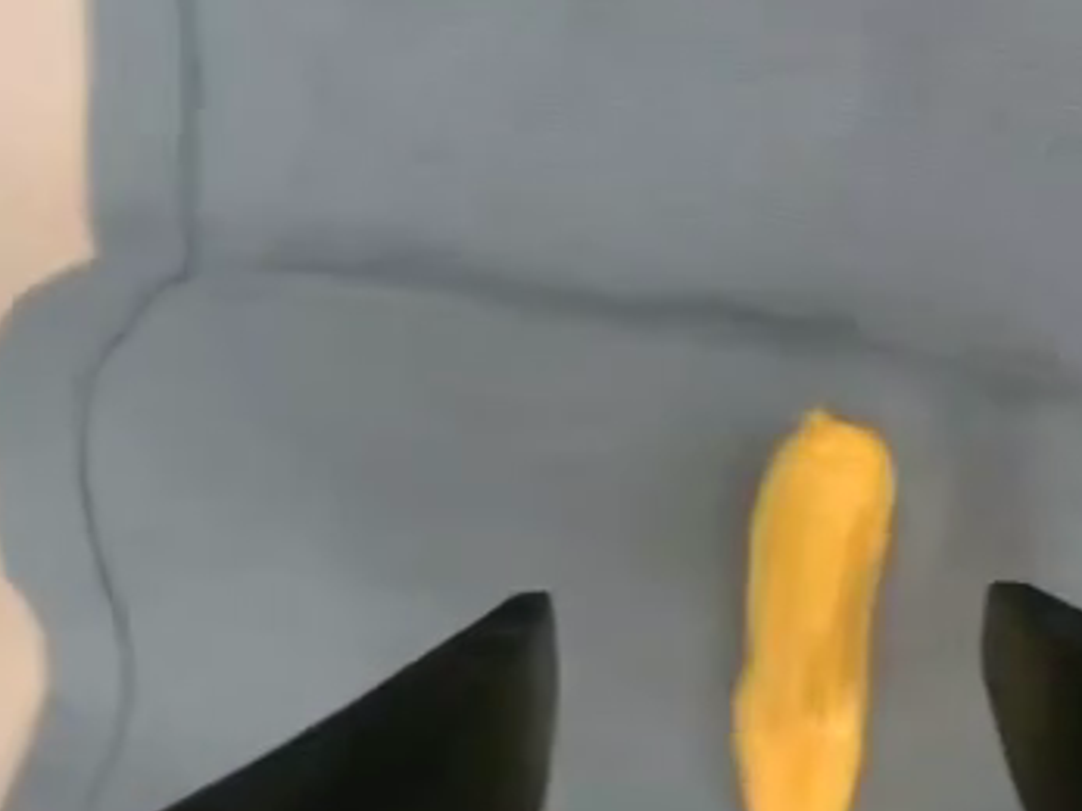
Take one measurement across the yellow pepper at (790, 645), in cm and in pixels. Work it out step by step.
Real span ≈ 1.6 cm
Opposite edges: (742, 640), (872, 654)
Span in the image = sqrt((872 - 742)^2 + (654 - 640)^2) = 131 px
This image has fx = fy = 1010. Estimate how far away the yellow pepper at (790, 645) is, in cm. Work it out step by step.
Distance from the camera = focal length * real span / span in the image = 1010 * 1.6 / 131 = 12.3 cm
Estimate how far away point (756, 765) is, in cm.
12.8
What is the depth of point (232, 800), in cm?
6.2
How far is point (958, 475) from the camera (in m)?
0.118
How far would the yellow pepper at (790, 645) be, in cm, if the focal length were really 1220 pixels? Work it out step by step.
Distance from the camera = focal length * real span / span in the image = 1220 * 1.6 / 131 = 14.9 cm
